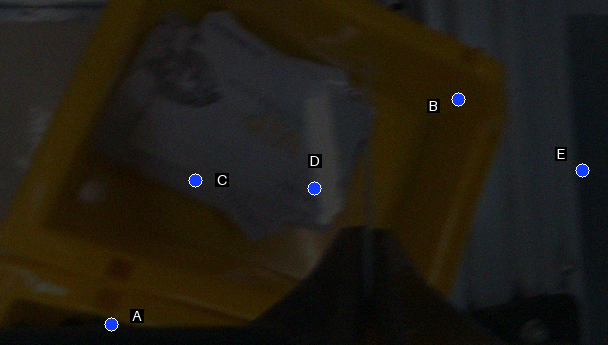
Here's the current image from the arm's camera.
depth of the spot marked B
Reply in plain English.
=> Along the camera's viewing axis, the spot marked B is 0.262 meters out.
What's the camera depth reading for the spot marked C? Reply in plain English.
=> The spot marked C is at a depth of 0.259 meters.
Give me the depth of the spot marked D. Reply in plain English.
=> From the look of it, the spot marked D is 0.273 meters from the camera.
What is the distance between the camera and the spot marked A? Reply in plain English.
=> The estimated depth of the spot marked A from the camera is 0.196 meters.
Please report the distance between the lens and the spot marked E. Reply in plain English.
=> The estimated depth of the spot marked E from the camera is 0.335 meters.
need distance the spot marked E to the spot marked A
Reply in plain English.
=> The spot marked A lies at a distance from the spot marked E of about 0.263 meters.
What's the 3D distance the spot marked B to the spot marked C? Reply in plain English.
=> The distance separating the spot marked B and the spot marked C is roughly 0.118 meters.
